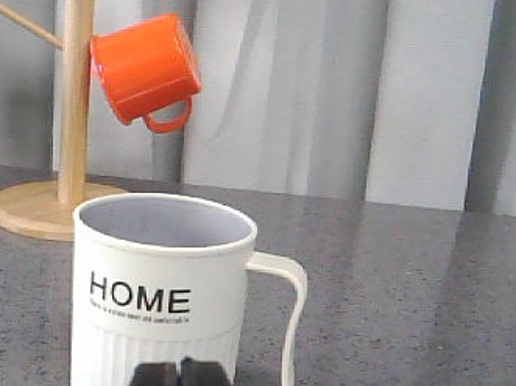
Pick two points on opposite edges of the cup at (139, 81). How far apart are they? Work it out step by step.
Actual span ≈ 7.5 cm
Endpoints: (105, 92), (197, 63)
Span in pixels = √((197 − 105)² + (92 − 63)²) = 96 px
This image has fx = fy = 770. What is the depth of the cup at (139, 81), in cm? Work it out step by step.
Depth = focal length × actual span ÷ span in pixels = 770 × 7.5 ÷ 96 = 60.2 cm
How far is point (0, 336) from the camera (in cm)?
43.5
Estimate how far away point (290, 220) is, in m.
0.685
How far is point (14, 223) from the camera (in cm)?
60.1
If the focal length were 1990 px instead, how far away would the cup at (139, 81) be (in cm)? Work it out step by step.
Depth = focal length × actual span ÷ span in pixels = 1990 × 7.5 ÷ 96 = 155.5 cm
